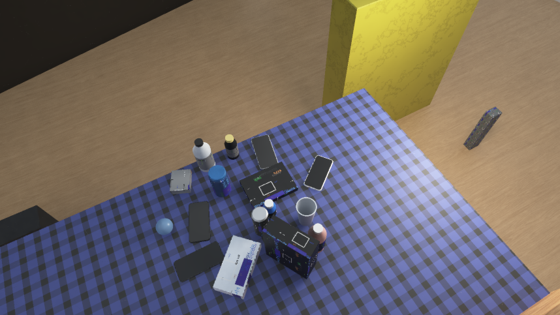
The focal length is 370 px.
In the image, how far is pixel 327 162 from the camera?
140.0 centimetres

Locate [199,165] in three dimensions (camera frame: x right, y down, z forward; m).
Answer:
(-0.303, 0.032, 1.379)

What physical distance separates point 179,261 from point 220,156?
1.402 ft

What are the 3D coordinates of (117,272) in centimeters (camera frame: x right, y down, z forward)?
(-53.1, 37.9, 120.3)

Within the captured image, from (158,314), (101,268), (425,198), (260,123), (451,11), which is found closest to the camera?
(158,314)

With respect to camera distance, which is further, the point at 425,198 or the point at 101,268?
the point at 425,198

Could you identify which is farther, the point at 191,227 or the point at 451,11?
the point at 451,11

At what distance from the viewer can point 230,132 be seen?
257.3 cm

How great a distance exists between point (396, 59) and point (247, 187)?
1193 mm

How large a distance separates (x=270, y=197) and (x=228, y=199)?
0.15 meters

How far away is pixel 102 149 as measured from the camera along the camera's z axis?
8.299 ft

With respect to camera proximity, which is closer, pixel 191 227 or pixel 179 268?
pixel 179 268

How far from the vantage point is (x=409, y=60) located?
2.07 m

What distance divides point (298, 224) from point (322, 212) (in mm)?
97

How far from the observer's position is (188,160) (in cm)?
245.8

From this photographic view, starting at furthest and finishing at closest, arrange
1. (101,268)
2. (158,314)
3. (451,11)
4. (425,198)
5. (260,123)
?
(260,123), (451,11), (425,198), (101,268), (158,314)

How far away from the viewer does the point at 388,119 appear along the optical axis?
1.51 m

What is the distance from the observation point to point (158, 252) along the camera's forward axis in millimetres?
1236

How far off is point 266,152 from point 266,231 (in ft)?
1.49

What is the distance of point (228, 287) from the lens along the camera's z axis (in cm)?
112.9

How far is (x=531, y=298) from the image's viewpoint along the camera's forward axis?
44.17 inches

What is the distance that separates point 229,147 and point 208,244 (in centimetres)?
35.8

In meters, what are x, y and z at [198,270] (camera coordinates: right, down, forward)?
(-0.266, 0.367, 1.191)
